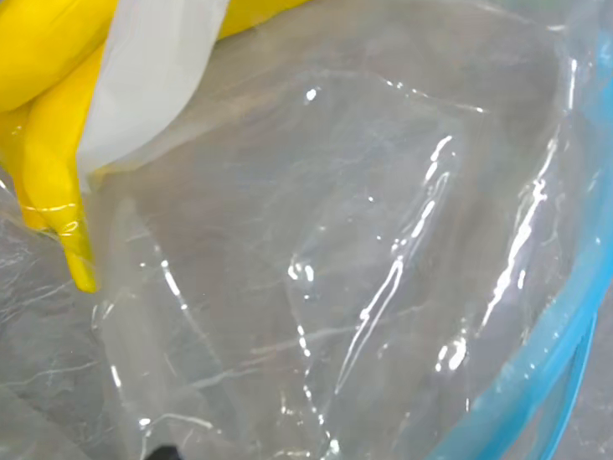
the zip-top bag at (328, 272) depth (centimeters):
23.5
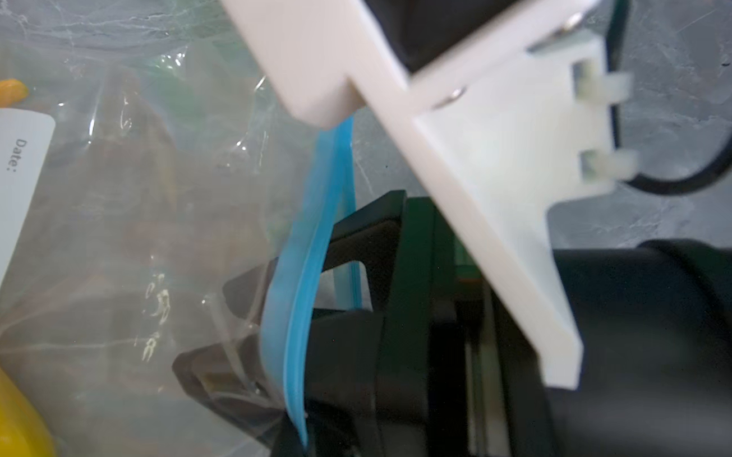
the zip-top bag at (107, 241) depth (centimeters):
17.6
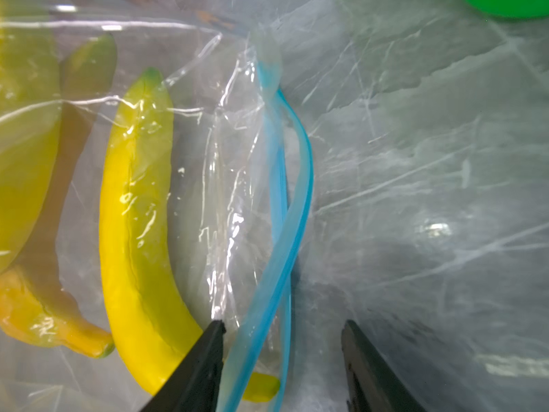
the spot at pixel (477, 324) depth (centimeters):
8.2
